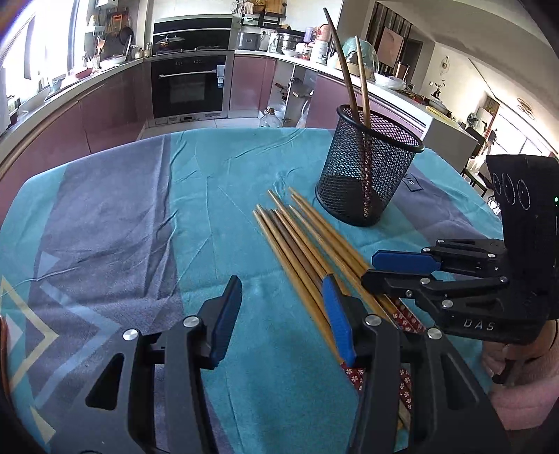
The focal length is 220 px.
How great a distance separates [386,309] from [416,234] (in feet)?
0.396

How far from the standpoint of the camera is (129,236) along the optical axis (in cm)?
14.8

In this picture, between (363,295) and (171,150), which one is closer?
(363,295)

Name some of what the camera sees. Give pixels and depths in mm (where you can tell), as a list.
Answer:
- black mesh cup [367,168]
- black oven [190,87]: 1667 mm

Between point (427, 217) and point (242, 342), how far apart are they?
26.7cm

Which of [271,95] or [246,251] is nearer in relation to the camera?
[246,251]

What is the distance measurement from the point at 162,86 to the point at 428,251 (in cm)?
231.9

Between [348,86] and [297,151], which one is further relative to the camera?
[297,151]

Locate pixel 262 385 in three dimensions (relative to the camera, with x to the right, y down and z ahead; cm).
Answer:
(-1.1, 9.3, 10.0)

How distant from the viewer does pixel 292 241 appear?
176mm

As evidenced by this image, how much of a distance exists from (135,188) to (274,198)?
0.489 feet

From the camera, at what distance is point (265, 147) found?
0.900ft

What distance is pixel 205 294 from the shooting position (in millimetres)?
133

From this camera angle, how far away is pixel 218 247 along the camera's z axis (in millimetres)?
161

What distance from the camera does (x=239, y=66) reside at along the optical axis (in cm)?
166.9

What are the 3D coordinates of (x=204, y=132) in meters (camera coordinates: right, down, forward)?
(-0.106, -0.129, 0.264)

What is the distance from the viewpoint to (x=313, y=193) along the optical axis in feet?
0.749

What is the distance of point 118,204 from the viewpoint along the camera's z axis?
0.546ft
